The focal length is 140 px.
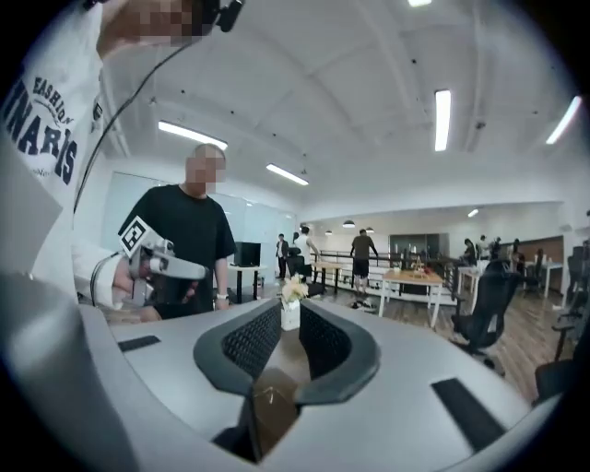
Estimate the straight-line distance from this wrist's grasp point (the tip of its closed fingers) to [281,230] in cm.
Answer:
451.2

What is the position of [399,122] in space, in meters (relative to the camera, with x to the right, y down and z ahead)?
(2.214, -2.311, 2.005)

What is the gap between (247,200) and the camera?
12.554 ft

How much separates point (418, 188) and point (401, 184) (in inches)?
16.72

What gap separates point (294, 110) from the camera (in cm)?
229.9

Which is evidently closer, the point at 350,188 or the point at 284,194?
the point at 350,188

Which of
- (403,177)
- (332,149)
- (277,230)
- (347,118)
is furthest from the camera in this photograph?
(277,230)

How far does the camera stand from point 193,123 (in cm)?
220.6

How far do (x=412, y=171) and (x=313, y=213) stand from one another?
3323 millimetres

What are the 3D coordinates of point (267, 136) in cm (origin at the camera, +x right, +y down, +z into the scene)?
(-62.6, -235.8, 299.1)

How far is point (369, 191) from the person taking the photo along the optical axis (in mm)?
3536

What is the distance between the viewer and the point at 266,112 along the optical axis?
2.354m

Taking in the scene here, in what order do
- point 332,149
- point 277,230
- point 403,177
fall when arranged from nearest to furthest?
point 403,177 < point 332,149 < point 277,230

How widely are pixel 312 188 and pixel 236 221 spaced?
304.9cm

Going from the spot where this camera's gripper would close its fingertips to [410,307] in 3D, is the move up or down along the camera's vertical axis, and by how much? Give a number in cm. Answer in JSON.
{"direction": "down", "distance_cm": 138.3}

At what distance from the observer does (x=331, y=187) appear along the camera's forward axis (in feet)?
14.711

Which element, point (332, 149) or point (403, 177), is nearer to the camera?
point (403, 177)

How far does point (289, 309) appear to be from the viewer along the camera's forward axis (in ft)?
2.276

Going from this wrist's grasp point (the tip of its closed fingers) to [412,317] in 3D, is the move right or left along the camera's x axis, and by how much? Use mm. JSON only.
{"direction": "right", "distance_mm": 1986}

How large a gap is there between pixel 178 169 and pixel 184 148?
0.599 m

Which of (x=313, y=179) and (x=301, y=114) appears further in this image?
(x=313, y=179)

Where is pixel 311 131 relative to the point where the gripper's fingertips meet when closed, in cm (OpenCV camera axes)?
(42.9, -246.5, 275.4)

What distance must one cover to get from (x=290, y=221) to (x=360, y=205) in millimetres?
2380

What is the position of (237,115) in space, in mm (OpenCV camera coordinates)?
(-1199, -2515, 2338)

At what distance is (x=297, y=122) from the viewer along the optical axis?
2612mm

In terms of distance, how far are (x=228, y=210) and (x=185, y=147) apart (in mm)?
2041

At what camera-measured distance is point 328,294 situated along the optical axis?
120.08 inches
